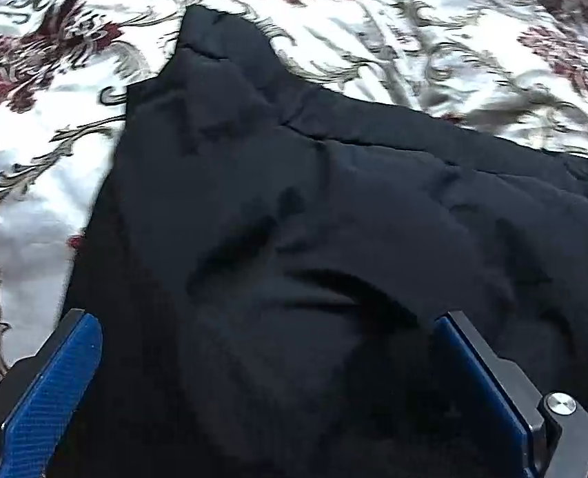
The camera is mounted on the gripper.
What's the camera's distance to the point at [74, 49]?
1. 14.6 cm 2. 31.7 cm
2
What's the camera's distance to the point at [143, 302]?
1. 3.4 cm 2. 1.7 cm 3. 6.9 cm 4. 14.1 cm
4
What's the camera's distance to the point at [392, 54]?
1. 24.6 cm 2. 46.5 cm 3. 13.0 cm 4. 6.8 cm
2
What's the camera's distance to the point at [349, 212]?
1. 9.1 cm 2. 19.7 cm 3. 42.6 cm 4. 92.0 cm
2
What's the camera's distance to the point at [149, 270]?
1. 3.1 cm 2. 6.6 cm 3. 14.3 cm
3
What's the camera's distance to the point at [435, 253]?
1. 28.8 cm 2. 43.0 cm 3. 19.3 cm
3
